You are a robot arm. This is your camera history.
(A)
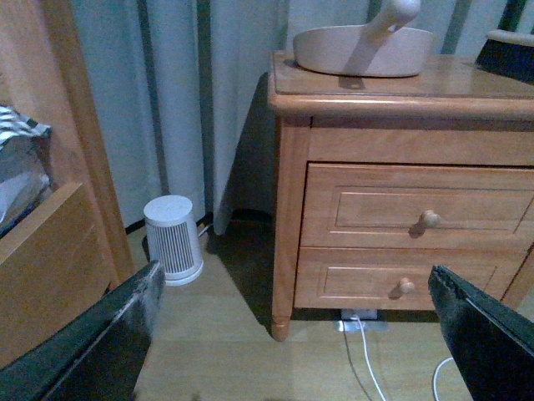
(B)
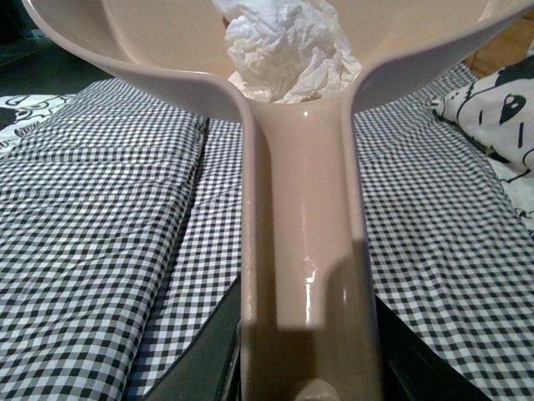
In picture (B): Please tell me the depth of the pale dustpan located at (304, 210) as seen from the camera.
0.091 m.
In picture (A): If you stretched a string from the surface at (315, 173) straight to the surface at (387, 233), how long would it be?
0.152 m.
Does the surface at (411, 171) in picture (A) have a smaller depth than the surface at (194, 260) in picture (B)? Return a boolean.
True
